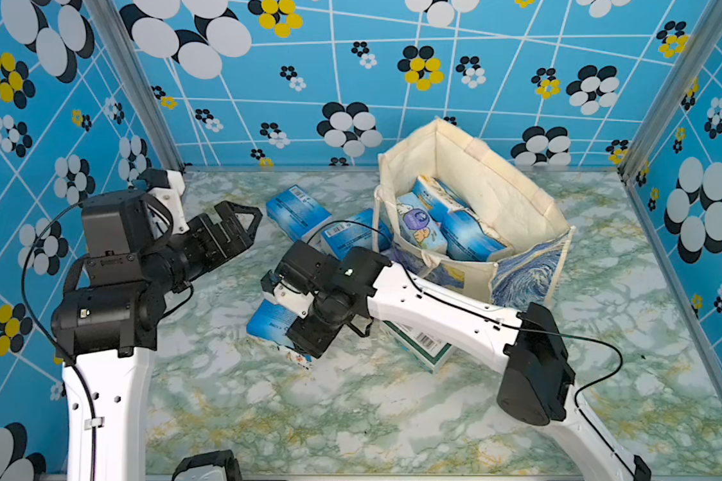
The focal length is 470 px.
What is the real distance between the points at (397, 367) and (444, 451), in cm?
16.4
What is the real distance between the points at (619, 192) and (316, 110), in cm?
77.6
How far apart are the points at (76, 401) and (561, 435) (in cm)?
53.7
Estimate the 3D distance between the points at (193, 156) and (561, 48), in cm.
92.4
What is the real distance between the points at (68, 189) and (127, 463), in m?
0.62
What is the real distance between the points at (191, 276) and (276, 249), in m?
0.51
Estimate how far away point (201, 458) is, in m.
0.68
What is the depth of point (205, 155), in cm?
124.4
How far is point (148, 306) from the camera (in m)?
0.44
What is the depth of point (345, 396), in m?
0.87
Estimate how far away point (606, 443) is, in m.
0.61
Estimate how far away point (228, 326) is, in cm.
96.1
